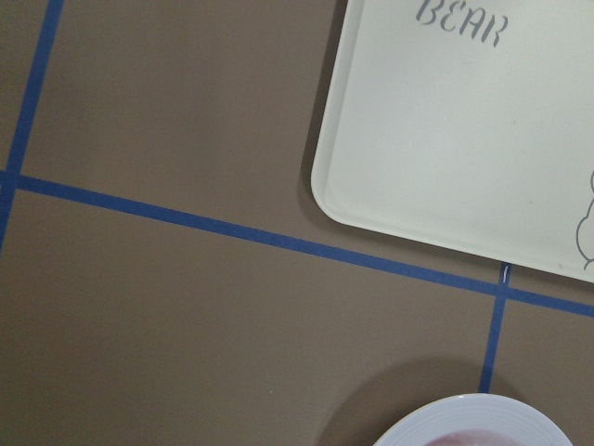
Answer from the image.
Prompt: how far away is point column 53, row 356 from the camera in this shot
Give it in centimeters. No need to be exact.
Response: 31 cm.

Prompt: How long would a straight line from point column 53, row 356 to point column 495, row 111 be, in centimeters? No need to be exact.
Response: 41 cm.

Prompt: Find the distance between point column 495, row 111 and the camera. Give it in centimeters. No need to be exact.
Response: 38 cm.

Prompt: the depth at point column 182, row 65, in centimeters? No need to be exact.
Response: 33 cm.

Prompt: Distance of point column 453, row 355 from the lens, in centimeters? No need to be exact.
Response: 37 cm.

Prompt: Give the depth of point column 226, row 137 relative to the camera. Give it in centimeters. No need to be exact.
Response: 34 cm.

